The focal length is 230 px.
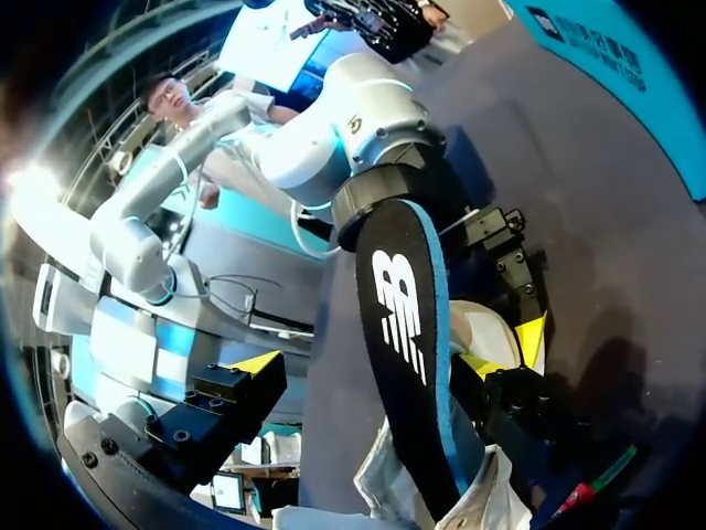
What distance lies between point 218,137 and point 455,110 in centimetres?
51.1

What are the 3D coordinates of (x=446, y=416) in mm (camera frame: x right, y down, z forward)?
(31, 58, 76)

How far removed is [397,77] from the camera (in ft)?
0.618

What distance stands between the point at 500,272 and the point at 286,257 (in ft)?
8.029

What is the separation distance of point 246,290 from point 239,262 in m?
0.299

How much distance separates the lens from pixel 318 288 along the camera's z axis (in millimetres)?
2509

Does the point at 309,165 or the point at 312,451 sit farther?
the point at 312,451

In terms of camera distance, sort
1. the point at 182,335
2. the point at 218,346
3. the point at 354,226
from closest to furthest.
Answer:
1. the point at 354,226
2. the point at 182,335
3. the point at 218,346

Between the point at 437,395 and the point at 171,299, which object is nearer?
the point at 437,395

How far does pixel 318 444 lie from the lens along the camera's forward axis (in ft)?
1.125

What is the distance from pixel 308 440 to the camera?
37.5 cm

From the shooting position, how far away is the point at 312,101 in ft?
5.046

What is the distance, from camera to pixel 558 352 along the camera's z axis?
123 mm

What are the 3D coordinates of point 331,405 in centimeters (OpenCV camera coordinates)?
(-6.4, 23.2, 35.1)

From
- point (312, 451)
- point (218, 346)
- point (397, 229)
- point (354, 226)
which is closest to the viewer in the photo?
point (397, 229)

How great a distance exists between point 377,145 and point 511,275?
14.3 centimetres

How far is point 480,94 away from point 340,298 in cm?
45.4

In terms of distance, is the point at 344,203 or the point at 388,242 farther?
the point at 344,203

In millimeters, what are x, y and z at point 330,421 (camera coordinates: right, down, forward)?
(-66, 258, 338)

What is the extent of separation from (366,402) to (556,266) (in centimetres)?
27.9

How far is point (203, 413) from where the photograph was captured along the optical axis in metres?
0.050

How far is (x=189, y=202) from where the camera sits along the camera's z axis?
6.025 ft

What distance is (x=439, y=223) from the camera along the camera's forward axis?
14.7 centimetres
